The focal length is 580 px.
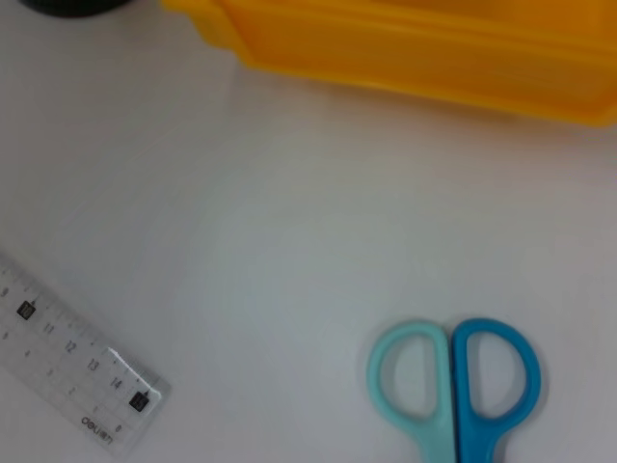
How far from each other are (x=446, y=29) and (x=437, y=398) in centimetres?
11.2

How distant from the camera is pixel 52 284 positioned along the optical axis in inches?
8.06

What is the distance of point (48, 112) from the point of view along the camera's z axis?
0.707 ft

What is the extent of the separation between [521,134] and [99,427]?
171mm

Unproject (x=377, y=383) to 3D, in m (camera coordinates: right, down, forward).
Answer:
(0.020, 0.048, 0.187)

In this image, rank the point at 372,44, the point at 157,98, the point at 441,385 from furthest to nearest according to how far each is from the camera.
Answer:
the point at 157,98 > the point at 441,385 > the point at 372,44

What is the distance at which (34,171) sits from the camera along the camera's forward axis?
21.2cm

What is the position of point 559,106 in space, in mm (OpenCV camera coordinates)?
(69, -35, 166)

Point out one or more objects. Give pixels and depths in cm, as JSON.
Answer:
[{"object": "bin wall", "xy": [415, 49], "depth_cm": 15.0}]

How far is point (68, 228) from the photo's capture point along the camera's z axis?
20.8 cm

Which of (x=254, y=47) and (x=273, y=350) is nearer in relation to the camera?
(x=254, y=47)

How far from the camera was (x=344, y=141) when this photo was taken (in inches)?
7.97

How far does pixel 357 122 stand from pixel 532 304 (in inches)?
3.29

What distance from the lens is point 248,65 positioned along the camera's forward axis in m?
0.179

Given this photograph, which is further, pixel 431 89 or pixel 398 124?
pixel 398 124

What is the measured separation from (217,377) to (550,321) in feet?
0.358

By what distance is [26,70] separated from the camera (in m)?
0.219

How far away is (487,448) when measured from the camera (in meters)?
0.179
